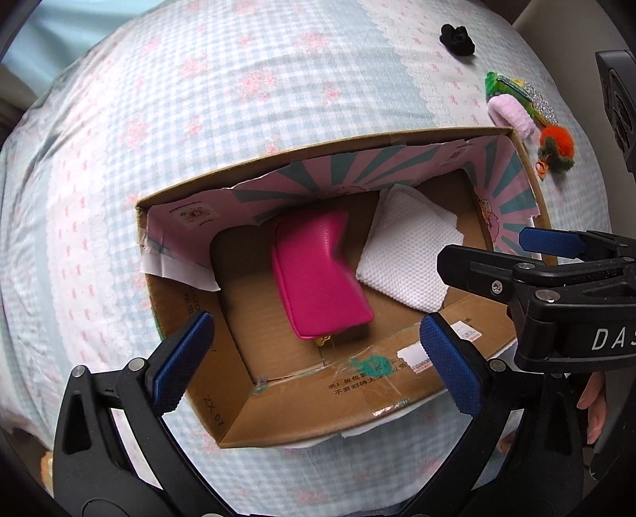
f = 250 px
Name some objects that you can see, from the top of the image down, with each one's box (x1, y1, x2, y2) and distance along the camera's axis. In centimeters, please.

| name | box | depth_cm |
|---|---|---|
| cardboard box | [138, 128, 549, 447] | 20.3 |
| white cloth | [356, 185, 463, 313] | 22.0 |
| pink pouch | [271, 210, 374, 340] | 18.2 |

